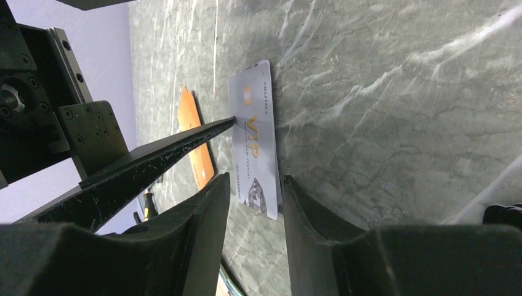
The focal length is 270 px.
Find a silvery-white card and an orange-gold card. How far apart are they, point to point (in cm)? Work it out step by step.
Silvery-white card: pixel (258, 189), depth ≈ 17.7 cm
Orange-gold card: pixel (189, 120), depth ≈ 28.3 cm
Offset across the image ≈ 9.4 cm
Depth offset = 28.3 - 17.7 = 10.6 cm
Distance = √(offset across the image² + depth offset²) = √(9.4² + 10.6²) = 14.2 cm
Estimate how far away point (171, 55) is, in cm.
33.0
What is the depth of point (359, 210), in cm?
11.3
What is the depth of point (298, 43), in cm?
13.4
